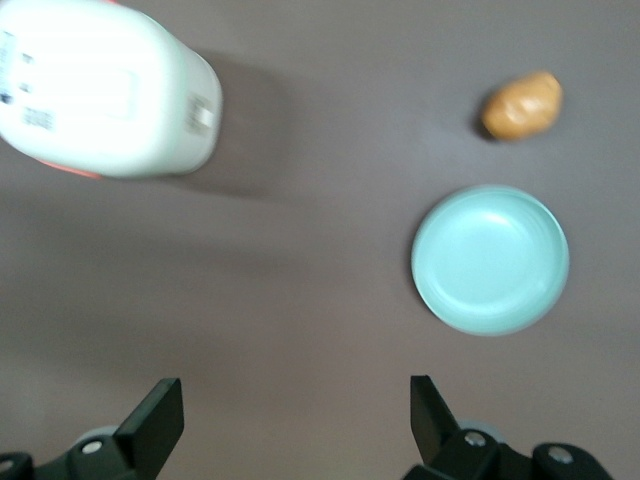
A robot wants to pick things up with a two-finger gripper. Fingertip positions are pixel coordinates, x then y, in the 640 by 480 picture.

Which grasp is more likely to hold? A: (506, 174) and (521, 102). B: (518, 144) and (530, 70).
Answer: B

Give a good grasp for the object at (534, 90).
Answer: [[506, 77], [530, 143]]

